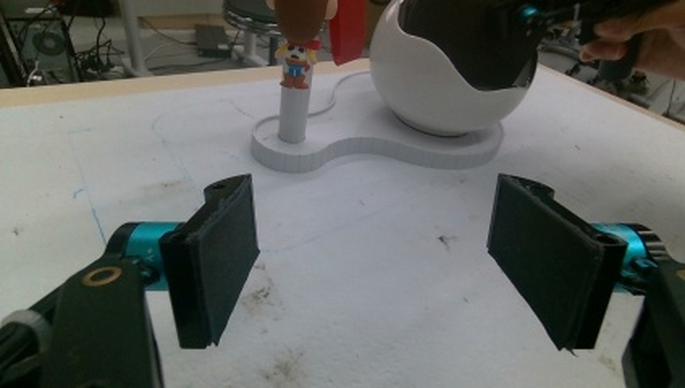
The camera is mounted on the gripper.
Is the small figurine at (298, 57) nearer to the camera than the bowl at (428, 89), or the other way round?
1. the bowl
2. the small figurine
2
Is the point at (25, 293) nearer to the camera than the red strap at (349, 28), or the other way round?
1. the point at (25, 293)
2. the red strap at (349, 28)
1
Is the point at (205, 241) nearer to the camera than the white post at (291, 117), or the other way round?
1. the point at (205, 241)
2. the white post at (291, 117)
1
